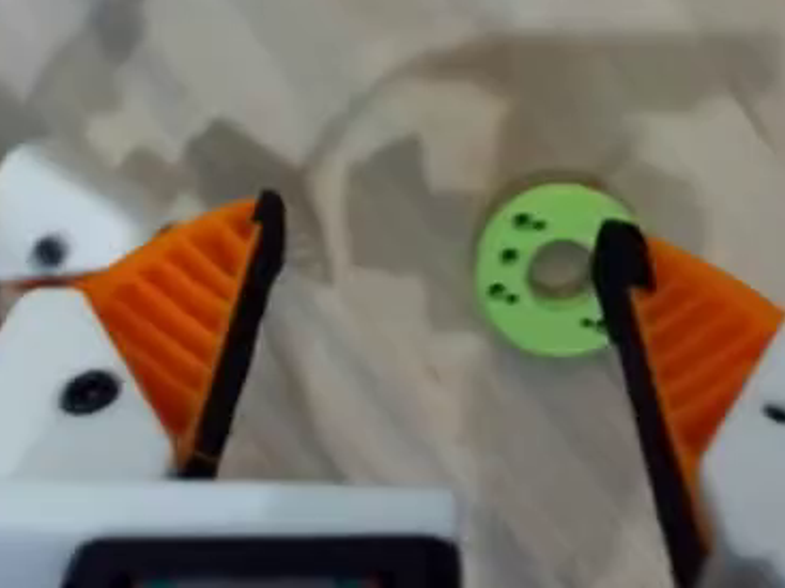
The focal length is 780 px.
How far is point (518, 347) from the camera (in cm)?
42.1
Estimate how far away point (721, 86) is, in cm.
39.0
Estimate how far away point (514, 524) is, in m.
0.437
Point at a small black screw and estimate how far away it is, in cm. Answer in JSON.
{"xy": [48, 249], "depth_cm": 25.1}
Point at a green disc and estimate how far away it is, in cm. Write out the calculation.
Location: (533, 257)
Edges: (532, 351), (564, 183)
Size in the image = √((564 − 532)² + (351 − 183)²) = 171 px
Physical size ≈ 8.8 cm
Distance = focal length × physical size ÷ size in the image = 780 × 8.8 ÷ 171 = 40.1 cm
